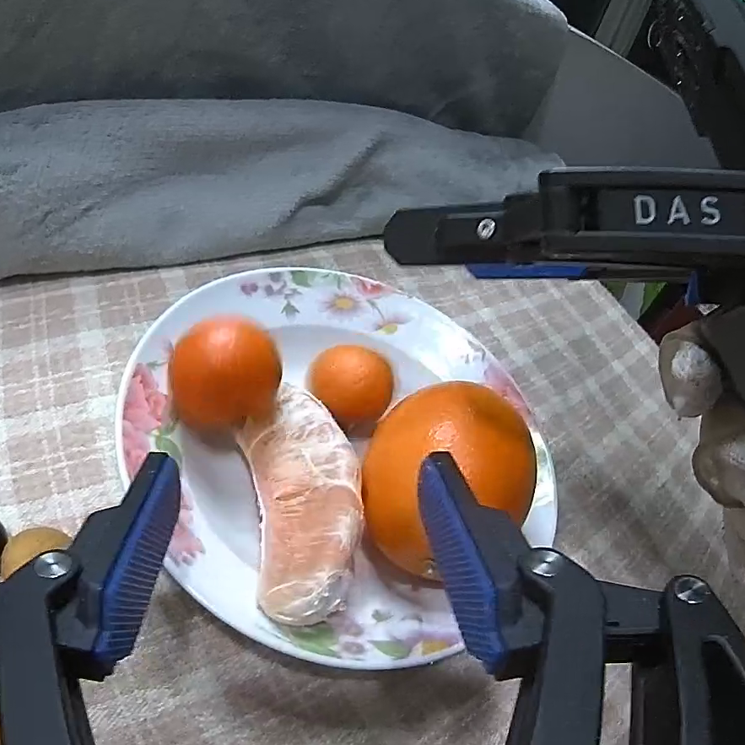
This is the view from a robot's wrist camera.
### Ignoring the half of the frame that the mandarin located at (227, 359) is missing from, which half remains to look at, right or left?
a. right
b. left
b

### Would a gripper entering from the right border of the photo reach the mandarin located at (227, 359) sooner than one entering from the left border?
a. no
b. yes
a

